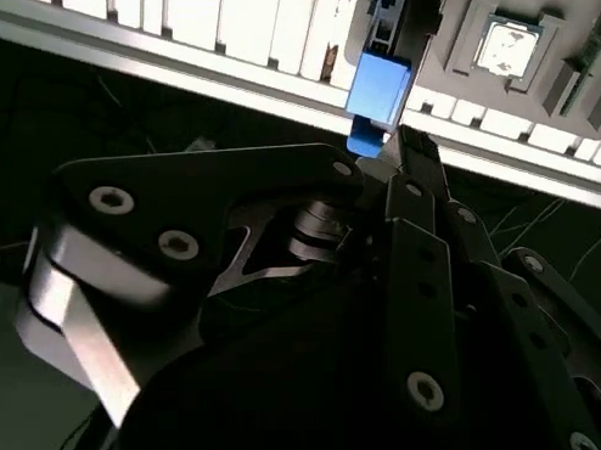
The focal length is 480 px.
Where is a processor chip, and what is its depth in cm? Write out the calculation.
Location: (509, 44)
Edge pixels: (498, 74), (515, 22)
Apparent span = sqrt((515 - 498)**2 + (74 - 22)**2) = 55 px
Actual span ~ 3.5 cm
Depth = focal length * actual span / apparent span = 480 * 3.5 / 55 = 30.5 cm
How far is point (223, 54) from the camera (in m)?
0.356
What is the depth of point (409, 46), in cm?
18.8
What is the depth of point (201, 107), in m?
1.280
